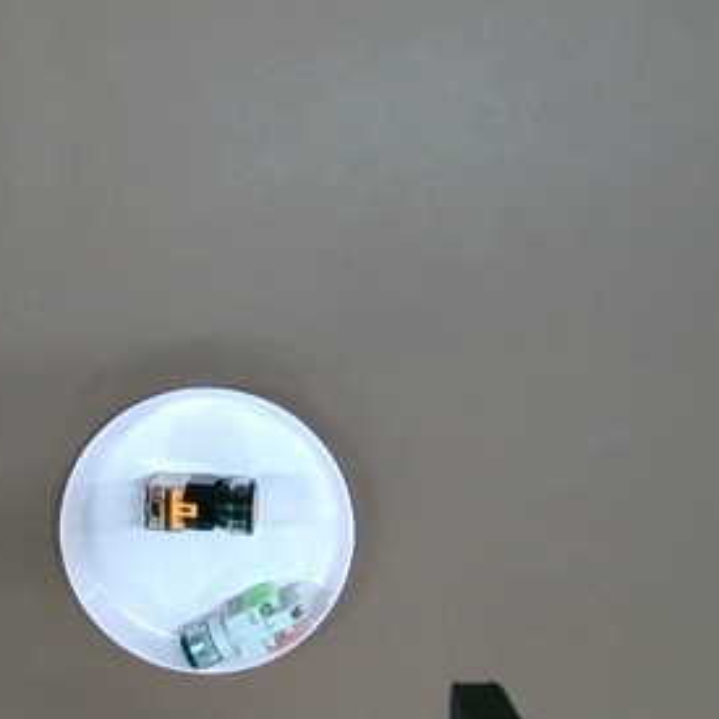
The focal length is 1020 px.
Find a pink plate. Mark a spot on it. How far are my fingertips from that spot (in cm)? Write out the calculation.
Where the fingertips would meet: pixel (150, 704), depth ≈ 16.4 cm
Pink plate: pixel (111, 571), depth ≈ 64.8 cm
Ahead = object depth − fingertip depth = 64.8 − 16.4 = 48.4 cm
Right of the fingertips ≈ -5.7 cm
Down from the fingertips ≈ 9.1 cm
Total distance = √(ahead² + right² + down²) = √(48.4² + (-5.7)² + 9.1²) = 49.6 cm
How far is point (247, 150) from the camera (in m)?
0.62
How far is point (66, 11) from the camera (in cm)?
61.4
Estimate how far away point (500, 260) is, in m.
0.63
